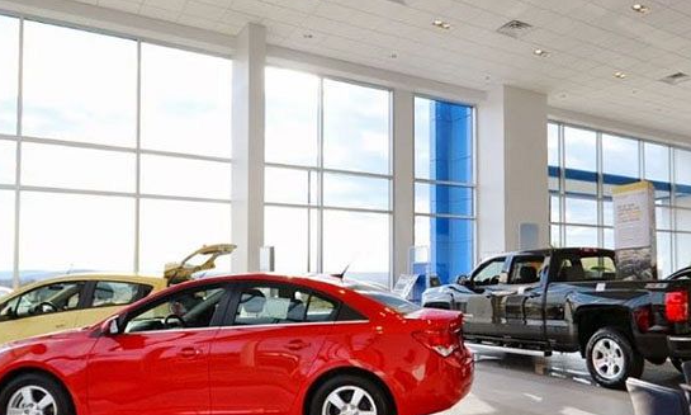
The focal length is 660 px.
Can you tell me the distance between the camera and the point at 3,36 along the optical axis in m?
11.5

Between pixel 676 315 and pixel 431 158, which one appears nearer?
pixel 676 315

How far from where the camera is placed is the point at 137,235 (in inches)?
479

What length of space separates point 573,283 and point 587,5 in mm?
5335

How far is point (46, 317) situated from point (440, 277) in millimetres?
9620

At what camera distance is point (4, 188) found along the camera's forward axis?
36.9 ft

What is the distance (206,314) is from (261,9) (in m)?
7.55

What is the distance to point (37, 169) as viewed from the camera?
37.8ft

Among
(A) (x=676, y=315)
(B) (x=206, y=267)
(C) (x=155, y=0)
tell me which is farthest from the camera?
(C) (x=155, y=0)

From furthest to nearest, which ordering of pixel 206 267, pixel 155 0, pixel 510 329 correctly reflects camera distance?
pixel 155 0
pixel 206 267
pixel 510 329

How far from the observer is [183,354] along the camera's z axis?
4814mm

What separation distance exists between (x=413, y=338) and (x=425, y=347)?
0.10 m

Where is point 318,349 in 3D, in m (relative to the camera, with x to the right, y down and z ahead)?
(-0.17, 0.99, 4.65)

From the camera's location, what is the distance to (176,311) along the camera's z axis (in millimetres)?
5105

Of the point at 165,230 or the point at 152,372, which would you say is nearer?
the point at 152,372

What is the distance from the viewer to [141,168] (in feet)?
40.3

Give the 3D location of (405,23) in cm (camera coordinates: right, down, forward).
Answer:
(107, -321, 1168)

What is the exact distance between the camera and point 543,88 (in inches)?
608

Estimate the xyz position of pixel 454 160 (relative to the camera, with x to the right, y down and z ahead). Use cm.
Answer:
(270, -114, 1607)

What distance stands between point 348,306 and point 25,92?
887 centimetres

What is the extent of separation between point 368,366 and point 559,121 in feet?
49.3

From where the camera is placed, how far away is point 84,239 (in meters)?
11.7

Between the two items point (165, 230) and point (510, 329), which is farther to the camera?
point (165, 230)
